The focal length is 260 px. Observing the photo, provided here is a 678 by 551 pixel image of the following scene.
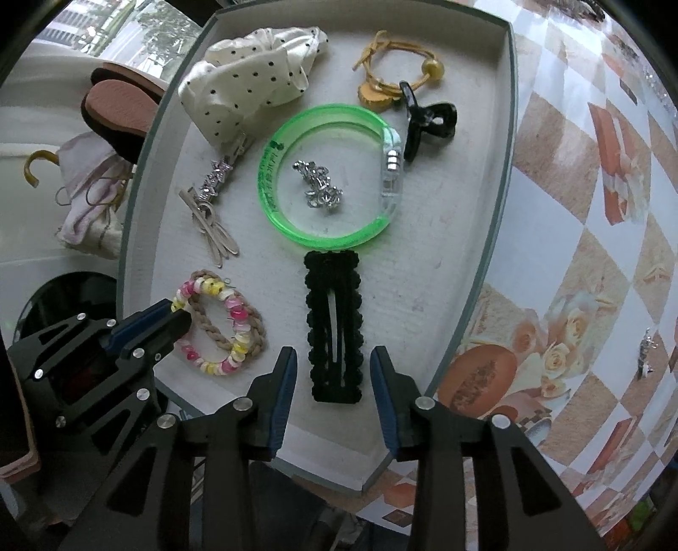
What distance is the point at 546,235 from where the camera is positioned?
104 mm

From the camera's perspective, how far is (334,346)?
13.4cm

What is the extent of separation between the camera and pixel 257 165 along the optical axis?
0.137 meters

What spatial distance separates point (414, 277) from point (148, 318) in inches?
6.24

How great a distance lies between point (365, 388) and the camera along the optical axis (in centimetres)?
13.9

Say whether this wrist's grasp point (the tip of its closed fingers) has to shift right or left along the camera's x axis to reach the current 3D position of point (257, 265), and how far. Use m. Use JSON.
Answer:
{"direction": "left", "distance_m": 0.044}

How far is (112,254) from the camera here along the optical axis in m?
0.362

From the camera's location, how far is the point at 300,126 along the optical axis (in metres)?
0.121

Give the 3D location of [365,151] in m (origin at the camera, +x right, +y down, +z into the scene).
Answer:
(0.017, -0.072, 0.121)

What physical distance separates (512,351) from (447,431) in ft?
0.280

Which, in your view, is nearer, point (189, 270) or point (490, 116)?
point (490, 116)

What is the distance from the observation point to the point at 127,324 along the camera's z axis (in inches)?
4.76

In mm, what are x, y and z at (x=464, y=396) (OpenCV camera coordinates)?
(76, 61, 127)

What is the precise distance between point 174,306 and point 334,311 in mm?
106

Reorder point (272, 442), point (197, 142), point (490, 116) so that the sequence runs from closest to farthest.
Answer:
1. point (272, 442)
2. point (490, 116)
3. point (197, 142)

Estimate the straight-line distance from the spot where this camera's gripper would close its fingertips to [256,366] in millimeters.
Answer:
57

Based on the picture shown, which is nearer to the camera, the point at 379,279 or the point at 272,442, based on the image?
the point at 272,442

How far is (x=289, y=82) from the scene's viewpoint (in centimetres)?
10.5

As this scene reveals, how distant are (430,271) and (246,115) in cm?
13.4

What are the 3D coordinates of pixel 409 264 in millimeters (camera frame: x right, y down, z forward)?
(38, -12, 124)

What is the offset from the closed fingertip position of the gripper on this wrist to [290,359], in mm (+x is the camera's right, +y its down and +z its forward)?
(-19, -6, -21)

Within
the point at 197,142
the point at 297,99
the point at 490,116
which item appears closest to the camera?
the point at 490,116

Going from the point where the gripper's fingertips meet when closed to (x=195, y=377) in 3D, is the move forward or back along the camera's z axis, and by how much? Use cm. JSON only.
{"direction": "forward", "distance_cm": 4.1}

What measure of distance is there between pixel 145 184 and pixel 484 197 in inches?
8.43

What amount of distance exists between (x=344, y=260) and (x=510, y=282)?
8.9 centimetres

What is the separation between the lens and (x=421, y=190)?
0.117 m

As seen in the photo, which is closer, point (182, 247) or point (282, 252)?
point (282, 252)
